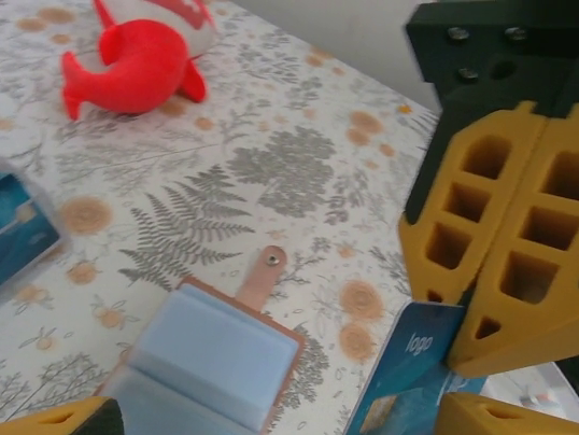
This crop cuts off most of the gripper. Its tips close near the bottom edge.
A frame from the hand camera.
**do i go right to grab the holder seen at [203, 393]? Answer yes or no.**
no

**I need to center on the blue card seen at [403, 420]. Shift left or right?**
right

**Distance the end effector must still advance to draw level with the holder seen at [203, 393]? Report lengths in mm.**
about 133 mm

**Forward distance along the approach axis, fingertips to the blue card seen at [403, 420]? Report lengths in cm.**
about 0.7 cm

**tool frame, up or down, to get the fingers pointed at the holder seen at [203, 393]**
down

